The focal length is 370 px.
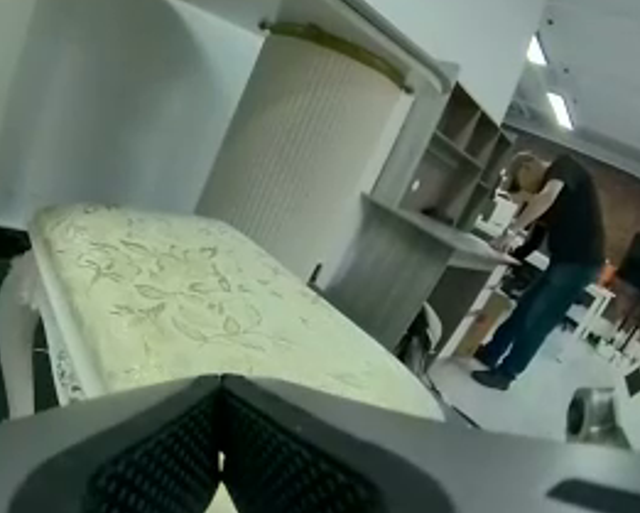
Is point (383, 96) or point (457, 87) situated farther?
point (457, 87)

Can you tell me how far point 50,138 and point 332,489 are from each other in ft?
2.91

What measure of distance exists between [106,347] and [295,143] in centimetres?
49.0

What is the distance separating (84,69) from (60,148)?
0.637 feet

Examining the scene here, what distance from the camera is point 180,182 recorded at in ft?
3.13

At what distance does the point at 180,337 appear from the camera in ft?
0.72

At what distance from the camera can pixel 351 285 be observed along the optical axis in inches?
66.60

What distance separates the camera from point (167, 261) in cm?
28.5

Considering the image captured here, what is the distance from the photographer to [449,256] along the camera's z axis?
1.43 meters

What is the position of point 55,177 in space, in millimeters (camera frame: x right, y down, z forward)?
(-616, -174, 708)

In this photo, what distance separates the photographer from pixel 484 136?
1801 mm

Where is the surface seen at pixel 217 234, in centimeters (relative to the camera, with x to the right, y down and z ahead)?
(-11.3, -2.3, 39.7)

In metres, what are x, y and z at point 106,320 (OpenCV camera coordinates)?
(-0.128, 0.043, 0.203)

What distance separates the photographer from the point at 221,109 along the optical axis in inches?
36.13

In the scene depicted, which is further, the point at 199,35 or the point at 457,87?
the point at 457,87

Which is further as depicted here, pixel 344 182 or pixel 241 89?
pixel 241 89

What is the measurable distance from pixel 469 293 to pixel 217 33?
1.70 metres

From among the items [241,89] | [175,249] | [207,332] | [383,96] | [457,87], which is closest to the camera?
[207,332]

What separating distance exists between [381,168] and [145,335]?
1.46 metres

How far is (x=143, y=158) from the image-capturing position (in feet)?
2.76

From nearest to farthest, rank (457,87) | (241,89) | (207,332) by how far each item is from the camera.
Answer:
(207,332) < (241,89) < (457,87)

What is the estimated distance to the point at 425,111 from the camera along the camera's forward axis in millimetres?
1442

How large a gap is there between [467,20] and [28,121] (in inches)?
67.68
